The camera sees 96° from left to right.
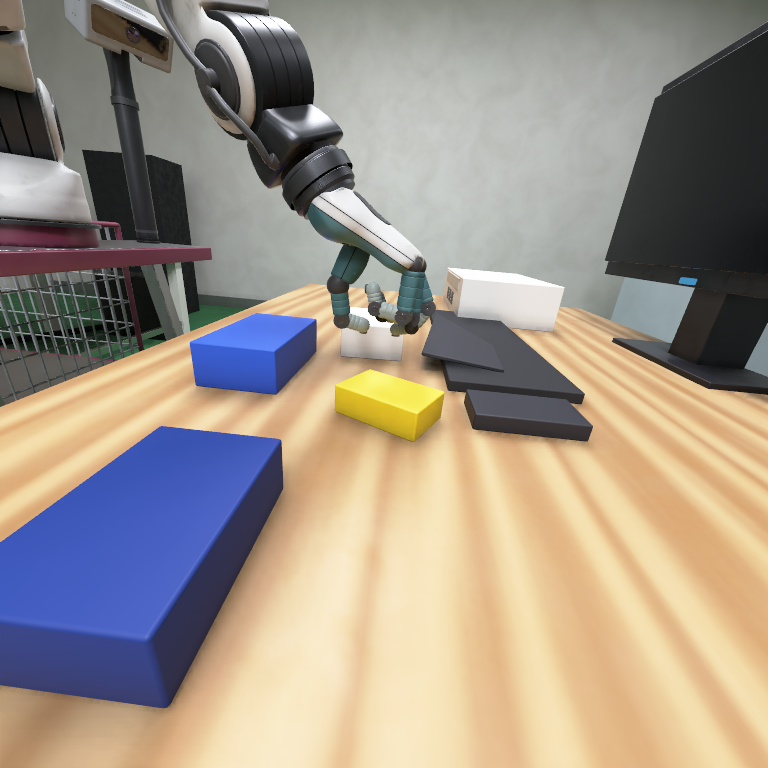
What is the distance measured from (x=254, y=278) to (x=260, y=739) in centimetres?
456.3

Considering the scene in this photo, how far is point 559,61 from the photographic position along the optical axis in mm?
3205

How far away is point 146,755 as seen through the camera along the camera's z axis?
11.1 cm

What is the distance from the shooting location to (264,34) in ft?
0.797

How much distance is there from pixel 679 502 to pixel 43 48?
19.642 ft

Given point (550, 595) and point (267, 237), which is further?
point (267, 237)

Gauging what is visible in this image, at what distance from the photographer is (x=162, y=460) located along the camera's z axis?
187 mm

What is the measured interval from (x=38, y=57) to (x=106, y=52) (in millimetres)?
4864

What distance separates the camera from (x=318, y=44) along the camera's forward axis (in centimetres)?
328.8

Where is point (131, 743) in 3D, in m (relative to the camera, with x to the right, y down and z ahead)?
(-0.084, 0.119, 0.113)

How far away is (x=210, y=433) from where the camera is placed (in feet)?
0.705

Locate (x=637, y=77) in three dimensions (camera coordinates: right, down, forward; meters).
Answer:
(2.378, -2.876, 3.207)

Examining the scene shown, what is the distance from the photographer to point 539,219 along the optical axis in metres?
3.709

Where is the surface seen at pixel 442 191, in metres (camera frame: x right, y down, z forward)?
(0.629, -2.071, 3.677)

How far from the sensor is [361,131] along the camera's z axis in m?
3.527

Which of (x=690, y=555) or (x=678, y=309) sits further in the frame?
(x=678, y=309)

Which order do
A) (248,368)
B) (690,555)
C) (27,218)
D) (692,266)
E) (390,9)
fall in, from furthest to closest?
1. (390,9)
2. (692,266)
3. (27,218)
4. (248,368)
5. (690,555)

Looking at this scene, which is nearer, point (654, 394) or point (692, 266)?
point (654, 394)

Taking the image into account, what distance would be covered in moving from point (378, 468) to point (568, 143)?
4.439 metres

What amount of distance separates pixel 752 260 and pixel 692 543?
46.7 centimetres

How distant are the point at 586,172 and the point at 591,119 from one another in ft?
1.481

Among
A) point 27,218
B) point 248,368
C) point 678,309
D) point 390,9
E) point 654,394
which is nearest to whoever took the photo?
point 248,368

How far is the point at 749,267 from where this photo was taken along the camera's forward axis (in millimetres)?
461
